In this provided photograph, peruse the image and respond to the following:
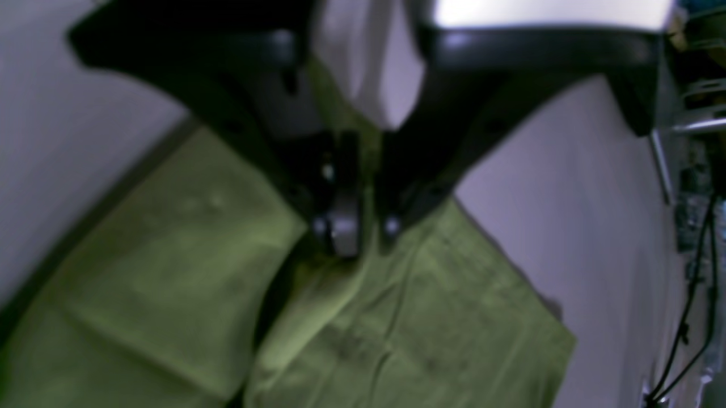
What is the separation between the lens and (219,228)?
0.110 metres

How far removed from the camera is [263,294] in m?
0.115

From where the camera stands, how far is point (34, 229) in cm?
8.2

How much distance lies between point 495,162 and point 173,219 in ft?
0.719

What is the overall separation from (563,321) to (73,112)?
1.119 feet

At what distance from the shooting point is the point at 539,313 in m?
0.231

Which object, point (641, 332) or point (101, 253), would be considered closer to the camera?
point (101, 253)

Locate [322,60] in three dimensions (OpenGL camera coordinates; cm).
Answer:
(-2.0, 7.0, -14.5)

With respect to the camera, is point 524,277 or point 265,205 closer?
point 265,205

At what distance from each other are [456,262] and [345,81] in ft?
0.426

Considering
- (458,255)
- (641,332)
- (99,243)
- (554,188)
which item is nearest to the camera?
(99,243)

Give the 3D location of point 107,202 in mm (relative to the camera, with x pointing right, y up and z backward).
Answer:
(-77, 0, -92)

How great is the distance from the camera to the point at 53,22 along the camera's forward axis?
0.087m

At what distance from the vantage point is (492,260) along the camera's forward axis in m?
0.212

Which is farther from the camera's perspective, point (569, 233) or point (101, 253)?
point (569, 233)

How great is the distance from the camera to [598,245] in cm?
34.1

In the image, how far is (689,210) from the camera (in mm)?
540

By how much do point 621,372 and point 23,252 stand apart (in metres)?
0.498

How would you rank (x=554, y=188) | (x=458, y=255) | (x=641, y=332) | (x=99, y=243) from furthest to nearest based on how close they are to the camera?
(x=641, y=332) → (x=554, y=188) → (x=458, y=255) → (x=99, y=243)

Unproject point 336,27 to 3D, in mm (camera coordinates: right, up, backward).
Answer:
(-14, 90, -154)

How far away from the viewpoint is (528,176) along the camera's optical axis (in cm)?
26.4

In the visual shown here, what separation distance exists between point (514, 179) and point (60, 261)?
0.889ft

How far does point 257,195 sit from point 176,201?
2.5 centimetres
